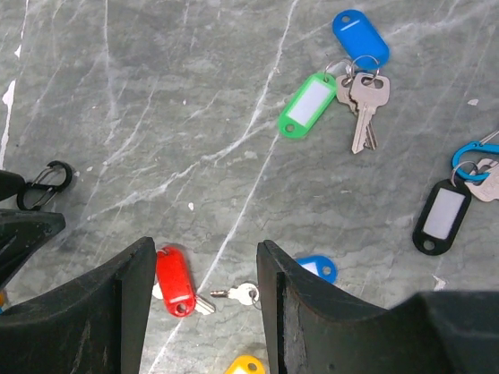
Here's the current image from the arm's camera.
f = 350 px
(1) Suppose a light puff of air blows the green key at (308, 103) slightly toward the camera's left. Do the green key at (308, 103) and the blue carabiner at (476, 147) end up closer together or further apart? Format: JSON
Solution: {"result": "further apart"}
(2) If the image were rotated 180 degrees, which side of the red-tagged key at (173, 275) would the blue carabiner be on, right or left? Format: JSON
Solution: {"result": "left"}
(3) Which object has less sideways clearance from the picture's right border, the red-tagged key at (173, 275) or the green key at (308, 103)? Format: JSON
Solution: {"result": "the green key"}
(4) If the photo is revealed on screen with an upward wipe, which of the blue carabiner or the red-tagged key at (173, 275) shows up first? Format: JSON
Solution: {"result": "the red-tagged key"}
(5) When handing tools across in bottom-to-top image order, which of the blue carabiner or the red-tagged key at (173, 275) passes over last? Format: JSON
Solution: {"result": "the blue carabiner"}
